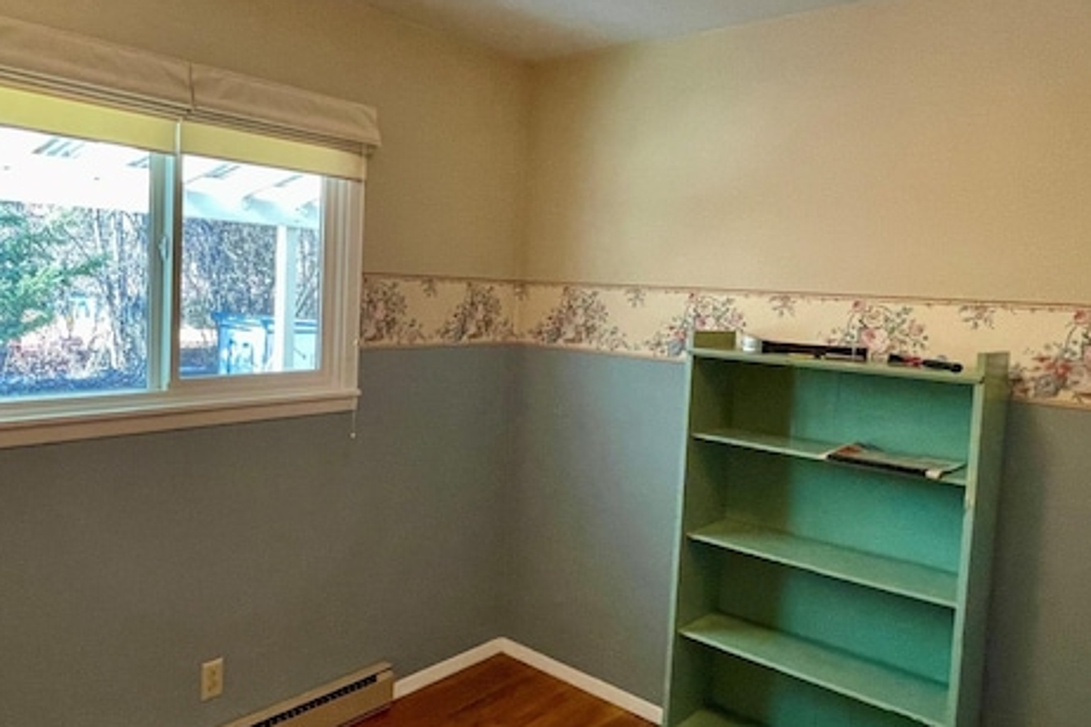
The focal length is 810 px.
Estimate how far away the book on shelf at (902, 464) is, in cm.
203.7
